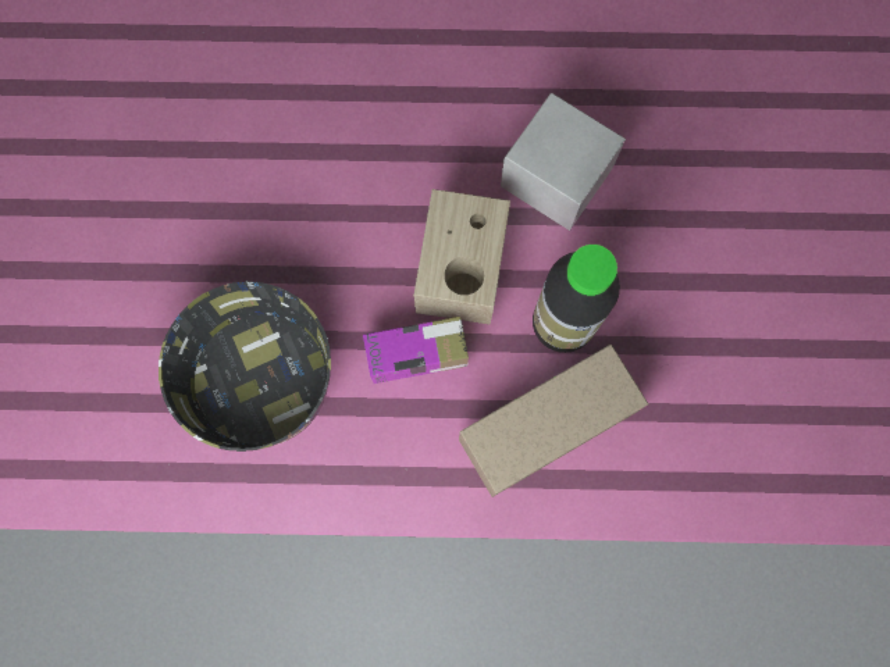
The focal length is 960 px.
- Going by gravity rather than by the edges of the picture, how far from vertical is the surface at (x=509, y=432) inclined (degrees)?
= 90
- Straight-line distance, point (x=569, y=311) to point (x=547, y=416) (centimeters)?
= 8
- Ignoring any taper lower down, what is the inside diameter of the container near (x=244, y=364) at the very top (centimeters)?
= 12
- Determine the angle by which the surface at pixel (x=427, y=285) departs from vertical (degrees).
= 90
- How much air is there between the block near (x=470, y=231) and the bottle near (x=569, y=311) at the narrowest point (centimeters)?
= 3
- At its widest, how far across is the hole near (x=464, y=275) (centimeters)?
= 3
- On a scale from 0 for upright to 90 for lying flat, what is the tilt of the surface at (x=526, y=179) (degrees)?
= 1
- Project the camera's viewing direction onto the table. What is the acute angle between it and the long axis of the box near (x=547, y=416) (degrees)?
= 60
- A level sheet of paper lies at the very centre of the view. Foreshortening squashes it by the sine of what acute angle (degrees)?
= 78
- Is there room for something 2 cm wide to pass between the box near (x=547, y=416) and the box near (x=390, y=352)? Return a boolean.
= True
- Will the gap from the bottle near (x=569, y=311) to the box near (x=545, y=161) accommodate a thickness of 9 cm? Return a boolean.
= False
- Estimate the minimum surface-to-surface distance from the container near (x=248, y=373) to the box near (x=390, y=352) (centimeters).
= 3
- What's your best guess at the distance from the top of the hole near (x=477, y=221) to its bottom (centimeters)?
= 2
